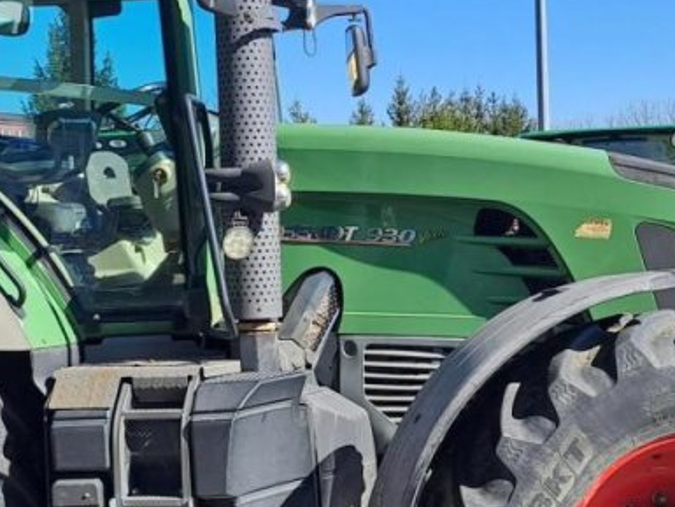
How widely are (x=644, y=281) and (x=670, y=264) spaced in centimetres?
41

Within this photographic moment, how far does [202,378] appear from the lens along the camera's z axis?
3.56 meters

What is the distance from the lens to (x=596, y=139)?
12.6 m

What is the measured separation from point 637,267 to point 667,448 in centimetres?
74

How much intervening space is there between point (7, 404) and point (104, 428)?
41 cm

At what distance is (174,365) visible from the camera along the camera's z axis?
12.0 feet

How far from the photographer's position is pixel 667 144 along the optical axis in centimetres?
1239

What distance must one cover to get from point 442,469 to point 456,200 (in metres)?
0.98

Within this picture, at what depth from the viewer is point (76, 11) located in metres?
3.96

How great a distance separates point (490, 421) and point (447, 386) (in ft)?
0.66

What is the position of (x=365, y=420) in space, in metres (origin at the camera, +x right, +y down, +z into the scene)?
(0.09, 0.51, 3.93)

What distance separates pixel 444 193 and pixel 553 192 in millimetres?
341

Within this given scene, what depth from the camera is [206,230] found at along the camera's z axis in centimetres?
381

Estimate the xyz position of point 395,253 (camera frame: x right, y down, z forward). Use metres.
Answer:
(0.19, 0.00, 4.17)

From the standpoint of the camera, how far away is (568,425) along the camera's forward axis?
3.32 meters

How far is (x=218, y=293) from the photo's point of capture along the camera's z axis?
3.75 meters

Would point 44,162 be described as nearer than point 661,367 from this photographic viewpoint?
No

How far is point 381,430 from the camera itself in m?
4.10

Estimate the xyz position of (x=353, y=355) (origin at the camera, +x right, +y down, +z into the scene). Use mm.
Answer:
(51, 330, 4151)
